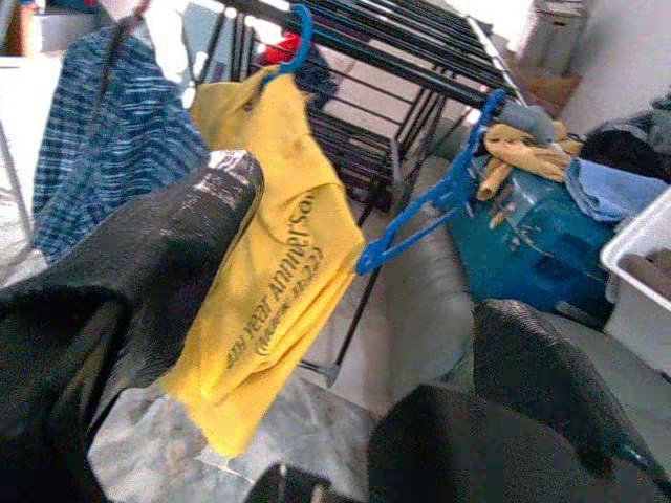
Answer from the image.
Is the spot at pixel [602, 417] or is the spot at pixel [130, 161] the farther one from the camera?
The spot at pixel [130, 161].
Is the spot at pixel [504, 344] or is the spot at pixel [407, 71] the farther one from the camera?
The spot at pixel [407, 71].
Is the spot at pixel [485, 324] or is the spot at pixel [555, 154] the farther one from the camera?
The spot at pixel [555, 154].
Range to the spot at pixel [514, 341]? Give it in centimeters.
Around 8.6cm.
